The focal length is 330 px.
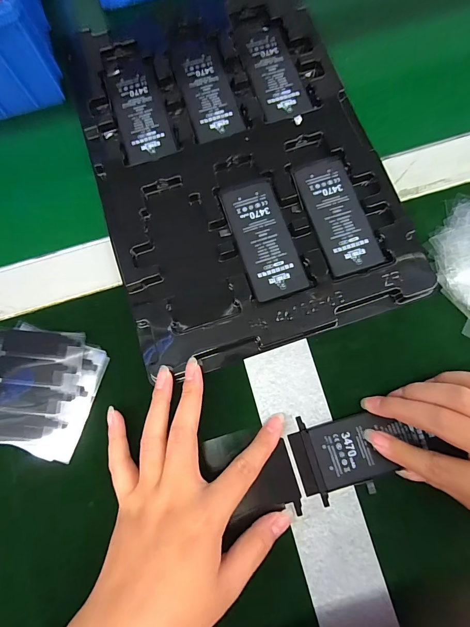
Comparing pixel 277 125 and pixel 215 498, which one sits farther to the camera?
pixel 277 125

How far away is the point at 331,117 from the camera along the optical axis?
0.923ft

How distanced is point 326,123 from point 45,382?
30.8 cm

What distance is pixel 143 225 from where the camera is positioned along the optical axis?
264 millimetres

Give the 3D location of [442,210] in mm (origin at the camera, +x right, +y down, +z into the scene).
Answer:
(171, -84, 271)

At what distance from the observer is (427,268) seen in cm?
25.4

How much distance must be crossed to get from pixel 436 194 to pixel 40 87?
347mm

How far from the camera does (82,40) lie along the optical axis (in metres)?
0.322

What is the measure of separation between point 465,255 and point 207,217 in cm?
20.5

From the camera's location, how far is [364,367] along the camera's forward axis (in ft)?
0.822

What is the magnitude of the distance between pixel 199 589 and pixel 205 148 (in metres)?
0.308

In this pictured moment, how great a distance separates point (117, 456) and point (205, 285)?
0.447 feet

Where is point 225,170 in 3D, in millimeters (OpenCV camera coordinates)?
(-7, -119, 273)

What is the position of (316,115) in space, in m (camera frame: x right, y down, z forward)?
(0.070, -0.169, 0.282)

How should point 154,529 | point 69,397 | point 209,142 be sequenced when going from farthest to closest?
point 209,142 > point 69,397 > point 154,529

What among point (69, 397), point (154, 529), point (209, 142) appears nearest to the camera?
point (154, 529)

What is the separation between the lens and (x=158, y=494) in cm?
20.6

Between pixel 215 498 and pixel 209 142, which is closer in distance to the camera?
pixel 215 498

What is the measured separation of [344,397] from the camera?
0.807 ft

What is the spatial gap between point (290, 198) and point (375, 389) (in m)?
0.164

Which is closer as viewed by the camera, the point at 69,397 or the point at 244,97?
the point at 69,397

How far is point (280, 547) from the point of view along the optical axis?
0.243 metres

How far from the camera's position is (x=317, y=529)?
0.752 feet
